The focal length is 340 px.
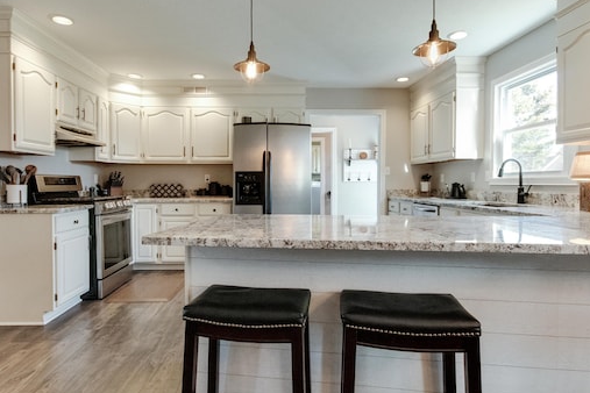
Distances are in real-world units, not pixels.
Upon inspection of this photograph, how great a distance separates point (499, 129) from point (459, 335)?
3.04m

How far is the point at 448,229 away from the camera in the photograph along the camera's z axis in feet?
4.66

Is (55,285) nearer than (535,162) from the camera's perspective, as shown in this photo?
Yes

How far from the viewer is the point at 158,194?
15.0ft

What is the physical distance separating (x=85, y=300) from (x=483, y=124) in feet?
14.2

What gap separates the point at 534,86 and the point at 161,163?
413cm

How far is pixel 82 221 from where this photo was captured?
117 inches

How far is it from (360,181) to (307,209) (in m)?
2.63

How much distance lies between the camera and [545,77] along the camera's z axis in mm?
2924

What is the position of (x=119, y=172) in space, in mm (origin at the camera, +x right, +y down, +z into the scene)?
(-2408, -331, 4520)

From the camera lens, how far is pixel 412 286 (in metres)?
1.41

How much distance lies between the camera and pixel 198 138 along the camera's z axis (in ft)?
14.3

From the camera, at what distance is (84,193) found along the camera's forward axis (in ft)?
12.9

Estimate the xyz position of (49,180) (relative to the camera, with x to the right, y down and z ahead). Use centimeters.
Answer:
(-241, -16, 321)

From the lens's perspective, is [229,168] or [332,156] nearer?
[229,168]

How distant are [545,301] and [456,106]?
2.73 m

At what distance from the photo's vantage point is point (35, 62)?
2.70m

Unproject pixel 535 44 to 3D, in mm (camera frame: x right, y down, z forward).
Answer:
(2013, -1279, 2892)

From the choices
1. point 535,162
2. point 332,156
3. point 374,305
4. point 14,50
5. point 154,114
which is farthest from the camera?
point 332,156

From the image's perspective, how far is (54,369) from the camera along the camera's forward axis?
6.53 feet

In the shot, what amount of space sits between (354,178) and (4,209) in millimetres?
5135

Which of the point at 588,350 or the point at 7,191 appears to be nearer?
the point at 588,350

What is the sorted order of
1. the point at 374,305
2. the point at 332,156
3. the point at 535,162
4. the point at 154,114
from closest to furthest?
the point at 374,305
the point at 535,162
the point at 154,114
the point at 332,156
